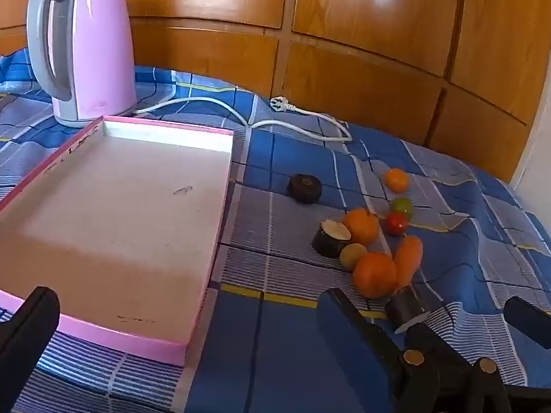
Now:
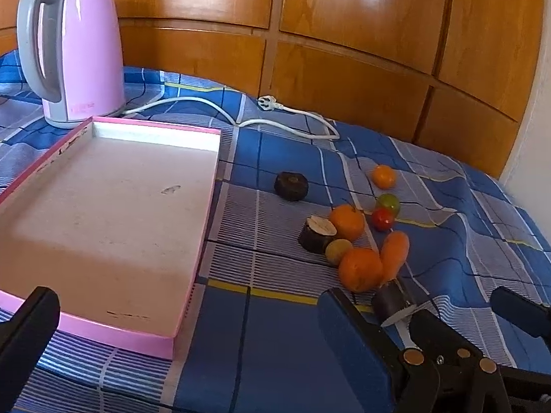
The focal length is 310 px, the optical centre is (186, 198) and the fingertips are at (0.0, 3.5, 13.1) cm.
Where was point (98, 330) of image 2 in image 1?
[107, 335]
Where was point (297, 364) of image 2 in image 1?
[310, 370]
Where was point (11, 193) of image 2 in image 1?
[20, 192]
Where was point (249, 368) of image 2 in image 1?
[262, 375]
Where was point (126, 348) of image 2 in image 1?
[136, 354]
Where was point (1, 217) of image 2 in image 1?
[9, 217]
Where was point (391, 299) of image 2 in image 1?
[405, 306]
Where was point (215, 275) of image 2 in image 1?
[228, 279]
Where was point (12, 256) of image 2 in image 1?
[19, 256]
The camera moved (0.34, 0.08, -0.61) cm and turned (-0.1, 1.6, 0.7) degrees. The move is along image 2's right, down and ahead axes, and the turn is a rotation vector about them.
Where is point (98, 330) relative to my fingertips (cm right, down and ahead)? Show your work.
In image 1: (107, 335)
Lens distortion: too large to triangulate
Depth ≈ 15.9 cm
Right of the camera ≈ -5.0 cm
Down from the camera ≈ 7.5 cm
From the fingertips = (right, down, depth) - fingertips = (-5.0, 7.5, 15.9) - (0.0, 3.5, 13.1) = (-5.0, 4.0, 2.8) cm
If I closed now, would that point be between the fingertips? no
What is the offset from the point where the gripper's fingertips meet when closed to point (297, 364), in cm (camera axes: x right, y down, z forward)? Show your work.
In image 1: (310, 370)
Lens distortion: too large to triangulate
Depth ≈ 17.2 cm
Right of the camera ≈ 7.2 cm
Down from the camera ≈ 10.8 cm
From the fingertips = (right, down, depth) - fingertips = (7.2, 10.8, 17.2) - (0.0, 3.5, 13.1) = (7.2, 7.3, 4.1) cm
If I closed now, would that point be between the fingertips? no
